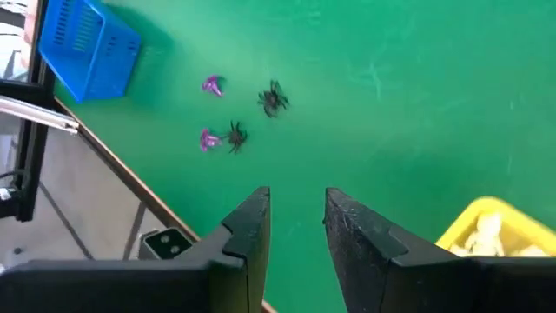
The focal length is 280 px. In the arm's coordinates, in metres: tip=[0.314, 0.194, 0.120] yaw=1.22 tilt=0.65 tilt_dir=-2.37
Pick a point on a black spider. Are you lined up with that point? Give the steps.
Black spider: pixel (273, 99)
Where the gripper would land if lowered straight down: (384, 167)
Offset right in the picture ≈ -0.101 m
Offset up in the picture ≈ 0.055 m
Picture right, in the arm's axes = (cos(yaw), sin(yaw)) = (cos(1.22), sin(1.22)) = (0.344, 0.939)
Picture up, in the arm's axes = (-sin(yaw), cos(yaw)) = (-0.939, 0.344)
Move = offset right × picture right + offset up × picture up = -0.101 × (0.344, 0.939) + 0.055 × (-0.939, 0.344) = (-0.086, -0.076) m
Target = tip + move = (0.314, 0.194) + (-0.086, -0.076) = (0.228, 0.118) m
Length of the move = √((-0.086)² + (-0.076)²) = 0.115 m
Lined up (within 0.02 m)? 0.115 ≥ 0.02, so no
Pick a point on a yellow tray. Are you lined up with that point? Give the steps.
Yellow tray: pixel (537, 233)
Where the gripper would land if lowered straight down: (384, 167)
Offset right in the picture ≈ 0.079 m
Offset up in the picture ≈ -0.017 m
Picture right, in the arm's axes = (cos(yaw), sin(yaw)) = (cos(1.22), sin(1.22)) = (0.344, 0.939)
Picture up, in the arm's axes = (-sin(yaw), cos(yaw)) = (-0.939, 0.344)
Move = offset right × picture right + offset up × picture up = 0.079 × (0.344, 0.939) + (-0.017) × (-0.939, 0.344) = (0.043, 0.068) m
Target = tip + move = (0.314, 0.194) + (0.043, 0.068) = (0.357, 0.262) m
Length of the move = √(0.043² + 0.068²) = 0.080 m
Lined up (within 0.02 m)? 0.080 ≥ 0.02, so no
